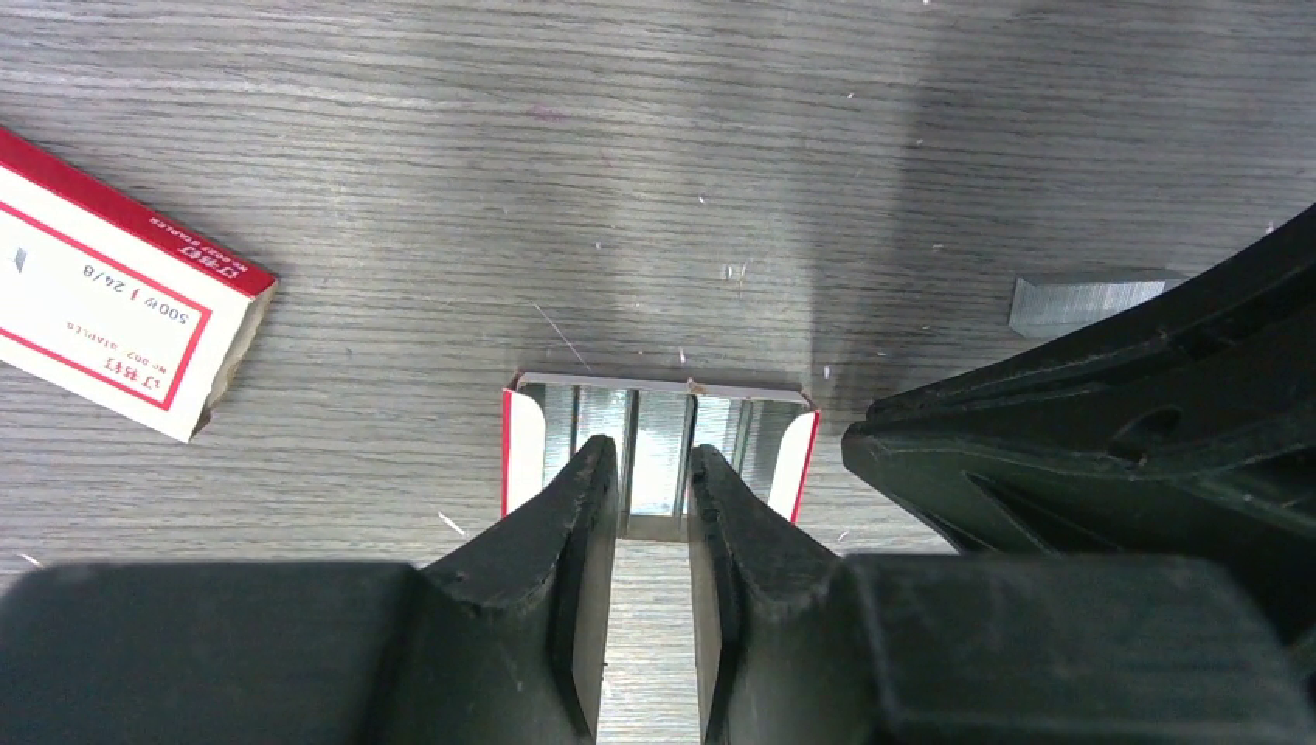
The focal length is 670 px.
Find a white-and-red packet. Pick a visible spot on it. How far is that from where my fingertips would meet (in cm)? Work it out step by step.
Where the fingertips would meet: pixel (646, 457), depth ≈ 14.9 cm
White-and-red packet: pixel (134, 303), depth ≈ 12.9 cm
Forward = object depth - fingertip depth = 12.9 - 14.9 = -2.0 cm
Right of the fingertips ≈ -9.9 cm
Down from the fingertips ≈ -3.2 cm
Distance = √(forward² + right² + down²) = √((-2.0)² + (-9.9)² + (-3.2)²) = 10.6 cm
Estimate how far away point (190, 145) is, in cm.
12.9
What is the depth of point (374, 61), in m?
0.125
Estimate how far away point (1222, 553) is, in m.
0.088
